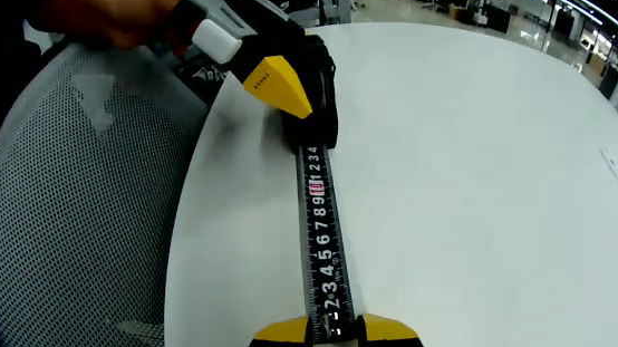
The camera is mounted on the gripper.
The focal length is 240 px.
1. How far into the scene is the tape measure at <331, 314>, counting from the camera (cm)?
11.1 cm
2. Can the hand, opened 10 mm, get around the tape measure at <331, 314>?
No
